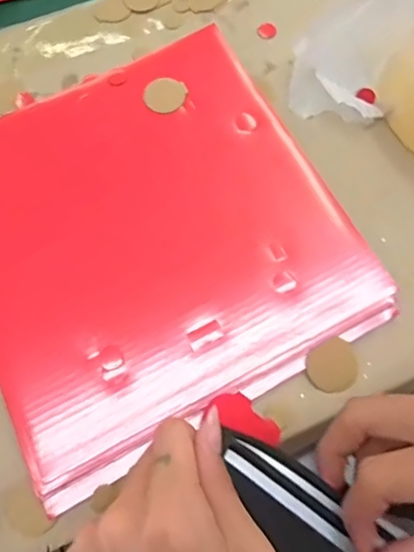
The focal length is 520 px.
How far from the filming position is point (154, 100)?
34.5 cm

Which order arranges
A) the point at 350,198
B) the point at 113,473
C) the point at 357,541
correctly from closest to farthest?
the point at 357,541 < the point at 113,473 < the point at 350,198

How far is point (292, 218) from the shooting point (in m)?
0.33

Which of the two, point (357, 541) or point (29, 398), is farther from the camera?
point (29, 398)

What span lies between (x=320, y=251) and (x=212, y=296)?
2.80 inches

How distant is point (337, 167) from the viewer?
1.162 ft

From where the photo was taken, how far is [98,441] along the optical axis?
0.29 m

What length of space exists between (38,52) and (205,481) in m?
0.31

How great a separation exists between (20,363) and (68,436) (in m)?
0.05

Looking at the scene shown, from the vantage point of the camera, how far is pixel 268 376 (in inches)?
12.23

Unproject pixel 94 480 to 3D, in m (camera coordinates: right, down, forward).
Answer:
(-0.060, 0.104, 0.292)

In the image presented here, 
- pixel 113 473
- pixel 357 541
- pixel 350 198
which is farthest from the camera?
pixel 350 198

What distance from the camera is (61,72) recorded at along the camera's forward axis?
0.36 m

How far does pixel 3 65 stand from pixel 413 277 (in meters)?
0.32

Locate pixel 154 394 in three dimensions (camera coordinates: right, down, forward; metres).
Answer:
(-0.030, 0.062, 0.300)

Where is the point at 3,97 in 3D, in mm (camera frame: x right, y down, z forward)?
(-147, -129, 354)

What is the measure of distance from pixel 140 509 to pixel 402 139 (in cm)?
28.0

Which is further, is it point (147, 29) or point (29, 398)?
point (147, 29)

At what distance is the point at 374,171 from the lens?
35.5 centimetres

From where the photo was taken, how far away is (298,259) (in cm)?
32.3

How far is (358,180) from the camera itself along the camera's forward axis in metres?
0.35

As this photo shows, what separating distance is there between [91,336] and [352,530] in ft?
0.52

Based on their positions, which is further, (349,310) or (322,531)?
(349,310)
